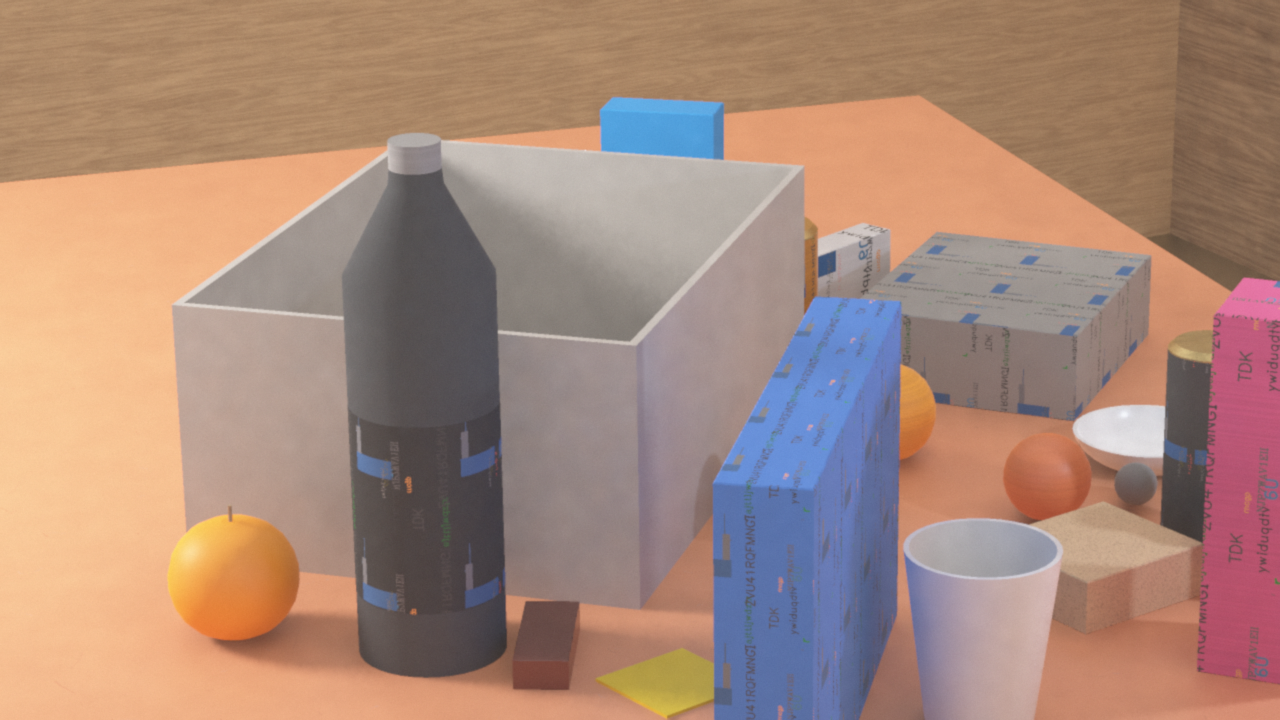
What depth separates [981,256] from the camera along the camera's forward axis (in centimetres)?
241.5

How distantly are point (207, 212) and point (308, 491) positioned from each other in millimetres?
813

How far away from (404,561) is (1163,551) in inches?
18.18

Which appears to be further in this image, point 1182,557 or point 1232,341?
point 1182,557

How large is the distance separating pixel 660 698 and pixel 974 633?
19.4 centimetres

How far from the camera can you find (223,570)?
6.201 ft

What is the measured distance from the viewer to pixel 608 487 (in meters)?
1.94

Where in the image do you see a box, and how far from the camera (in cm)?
[811,523], 161.1 cm

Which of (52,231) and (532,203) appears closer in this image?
(532,203)

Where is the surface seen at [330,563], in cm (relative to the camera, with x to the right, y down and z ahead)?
(-19.3, 12.7, 201.8)

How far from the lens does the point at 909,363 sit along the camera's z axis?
229.9cm

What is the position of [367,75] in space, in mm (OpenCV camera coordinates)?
(-412, -431, 4892)

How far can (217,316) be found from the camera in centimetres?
198.5

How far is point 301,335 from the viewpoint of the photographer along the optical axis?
1.97 meters

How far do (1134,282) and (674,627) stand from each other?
1.952 ft

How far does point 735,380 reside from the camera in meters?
2.14

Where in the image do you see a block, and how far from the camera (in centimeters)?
(546, 645), 187.2 centimeters

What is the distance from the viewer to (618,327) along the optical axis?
2345 millimetres
